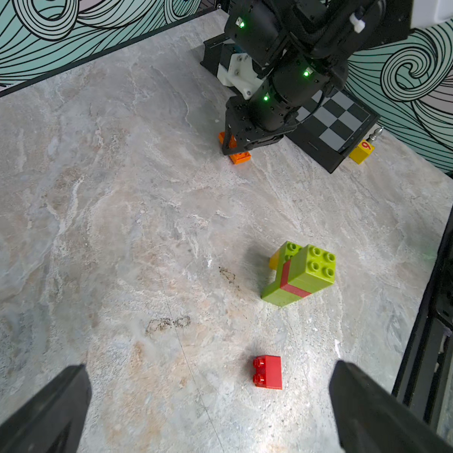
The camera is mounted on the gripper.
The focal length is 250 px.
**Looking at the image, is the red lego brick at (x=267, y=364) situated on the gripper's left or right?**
right

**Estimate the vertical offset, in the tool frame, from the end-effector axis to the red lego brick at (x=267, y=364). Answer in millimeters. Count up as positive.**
-170

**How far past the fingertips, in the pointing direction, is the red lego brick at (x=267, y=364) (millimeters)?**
132

